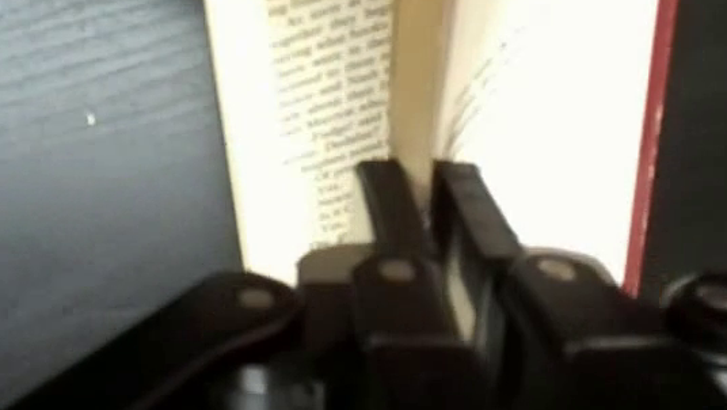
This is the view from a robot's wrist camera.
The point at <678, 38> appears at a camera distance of 0.262 m.
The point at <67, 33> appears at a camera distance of 0.188 m.
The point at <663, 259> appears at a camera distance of 0.315 m.
